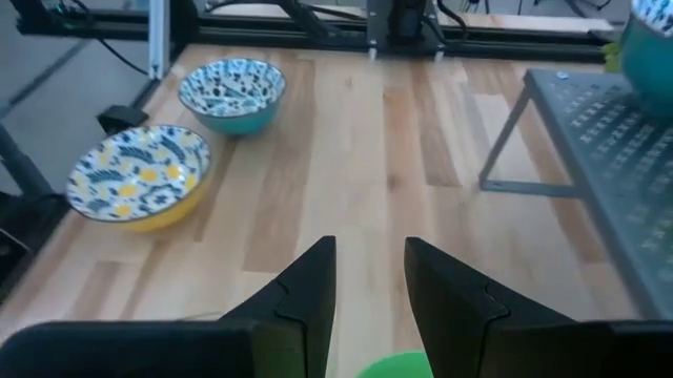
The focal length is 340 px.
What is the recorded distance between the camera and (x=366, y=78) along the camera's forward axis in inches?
20.21

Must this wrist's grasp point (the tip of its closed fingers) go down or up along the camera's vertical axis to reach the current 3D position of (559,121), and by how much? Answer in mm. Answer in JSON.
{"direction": "up", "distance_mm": 69}

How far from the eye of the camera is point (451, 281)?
0.240 feet

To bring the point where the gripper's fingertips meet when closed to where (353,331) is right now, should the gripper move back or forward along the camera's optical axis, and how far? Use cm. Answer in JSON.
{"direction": "forward", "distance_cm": 16.2}

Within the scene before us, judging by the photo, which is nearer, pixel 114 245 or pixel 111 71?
pixel 114 245

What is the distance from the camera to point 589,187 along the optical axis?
0.644ft

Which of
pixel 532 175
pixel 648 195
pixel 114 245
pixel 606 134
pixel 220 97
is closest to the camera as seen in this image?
pixel 648 195

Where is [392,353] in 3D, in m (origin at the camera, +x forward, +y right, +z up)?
(0.261, 0.043, -0.123)

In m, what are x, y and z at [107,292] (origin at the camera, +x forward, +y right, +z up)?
(0.286, -0.195, -0.084)

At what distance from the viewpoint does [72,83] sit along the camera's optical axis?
548 mm

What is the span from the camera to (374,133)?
42.9 centimetres

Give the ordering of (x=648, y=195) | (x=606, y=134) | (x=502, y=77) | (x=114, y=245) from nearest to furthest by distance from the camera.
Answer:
1. (x=648, y=195)
2. (x=606, y=134)
3. (x=114, y=245)
4. (x=502, y=77)

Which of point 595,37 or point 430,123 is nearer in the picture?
point 430,123

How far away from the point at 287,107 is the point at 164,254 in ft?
0.810

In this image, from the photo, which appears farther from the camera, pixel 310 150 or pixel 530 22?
pixel 530 22

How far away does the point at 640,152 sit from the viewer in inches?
8.40

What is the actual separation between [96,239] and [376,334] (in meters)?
0.273

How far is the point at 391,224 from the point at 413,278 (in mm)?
246

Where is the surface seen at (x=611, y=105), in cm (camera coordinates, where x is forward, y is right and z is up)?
(24.6, 20.0, 6.5)

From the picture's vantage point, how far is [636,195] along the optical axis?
0.622 ft

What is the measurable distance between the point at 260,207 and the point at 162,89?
0.271 meters

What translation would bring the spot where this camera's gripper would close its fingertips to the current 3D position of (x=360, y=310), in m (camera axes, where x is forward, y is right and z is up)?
(0.173, 0.009, -0.078)

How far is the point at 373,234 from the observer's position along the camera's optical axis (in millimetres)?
331

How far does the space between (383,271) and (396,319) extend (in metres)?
0.044

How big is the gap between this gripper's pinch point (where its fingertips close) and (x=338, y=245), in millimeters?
216

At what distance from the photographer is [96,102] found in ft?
1.676

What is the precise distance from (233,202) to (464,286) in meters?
0.312
